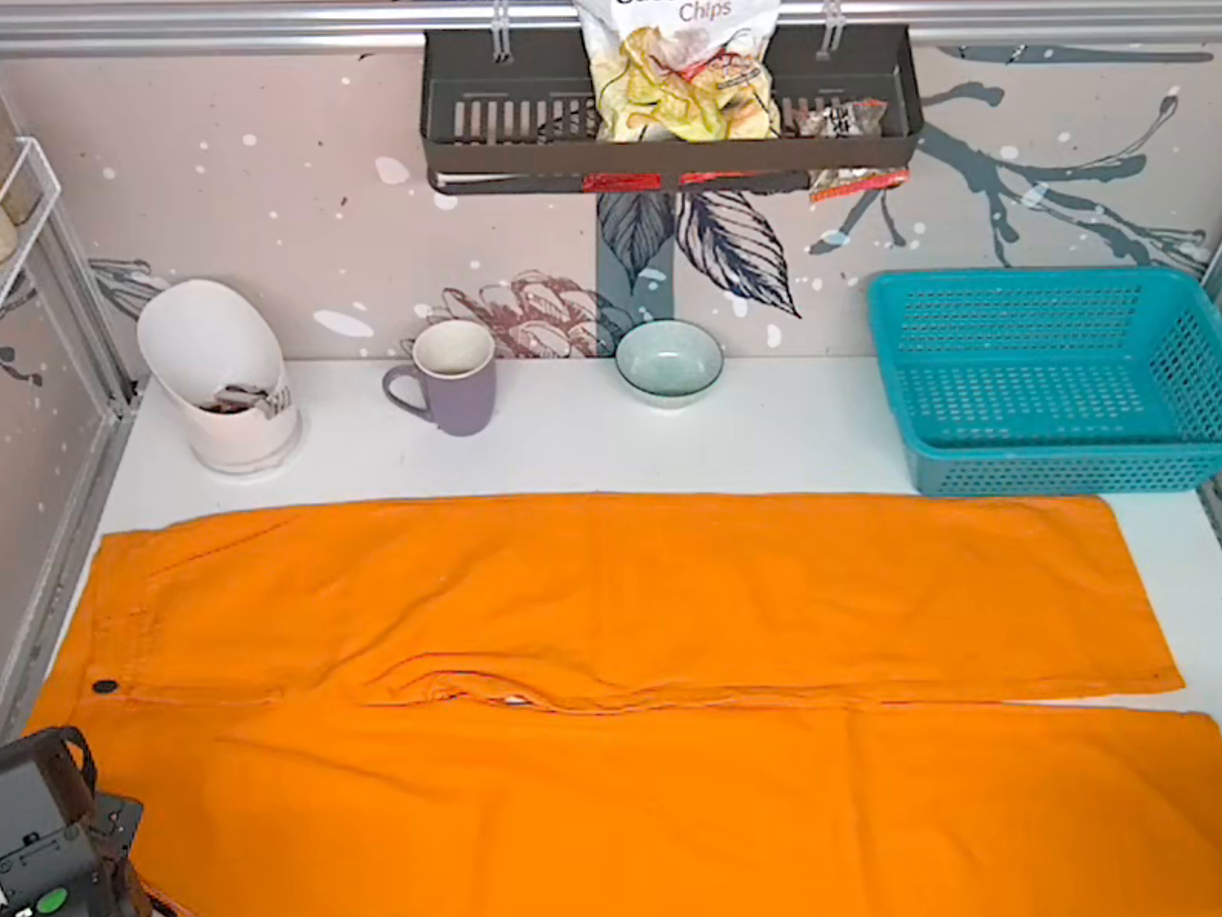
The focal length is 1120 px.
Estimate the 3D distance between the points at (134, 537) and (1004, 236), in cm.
94.1
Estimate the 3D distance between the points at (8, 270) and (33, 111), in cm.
25.5
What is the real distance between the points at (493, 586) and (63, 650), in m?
0.396
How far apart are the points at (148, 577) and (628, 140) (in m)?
0.600
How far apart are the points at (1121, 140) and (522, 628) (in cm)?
74.8
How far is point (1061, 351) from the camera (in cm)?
124.0
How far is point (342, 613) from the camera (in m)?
1.039
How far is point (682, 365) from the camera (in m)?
1.209
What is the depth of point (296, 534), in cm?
109.4
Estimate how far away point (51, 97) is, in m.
1.037
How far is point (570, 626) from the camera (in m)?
1.032
